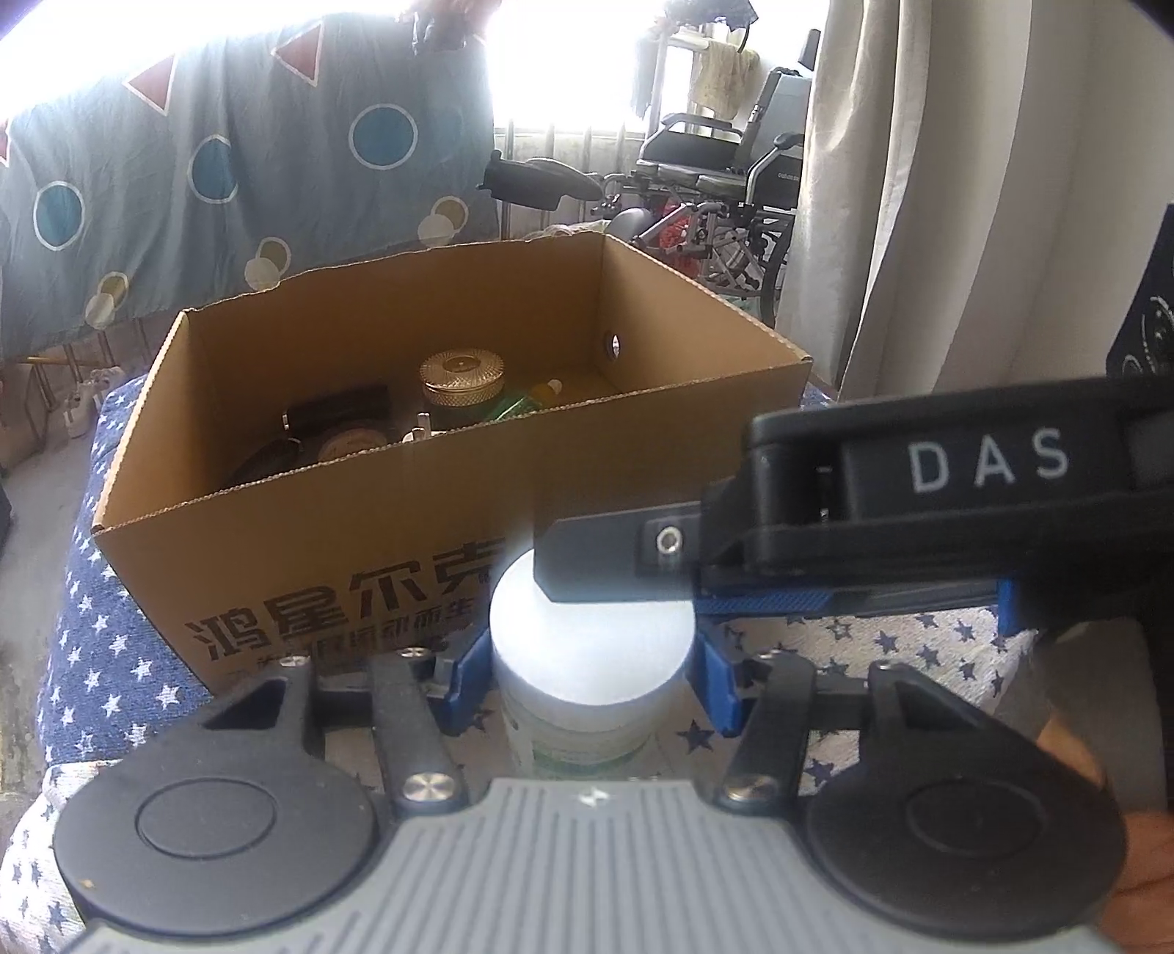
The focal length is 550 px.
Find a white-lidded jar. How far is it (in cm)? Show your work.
Position in the image: (591, 657)
Endpoints: (493, 650), (667, 706)
Size in pixels = √((667 - 493)² + (706 - 650)²) = 183 px
Actual size ≈ 4.1 cm
Depth = focal length × actual size / size in pixels = 550 × 4.1 / 183 = 12.3 cm
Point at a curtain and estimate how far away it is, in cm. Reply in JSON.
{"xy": [918, 184], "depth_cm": 78.4}
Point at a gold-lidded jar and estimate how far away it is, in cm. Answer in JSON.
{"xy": [463, 379], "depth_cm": 32.8}
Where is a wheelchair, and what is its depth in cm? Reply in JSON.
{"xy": [727, 191], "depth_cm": 121.8}
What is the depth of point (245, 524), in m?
0.157
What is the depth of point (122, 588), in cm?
23.7
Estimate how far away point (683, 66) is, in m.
1.591
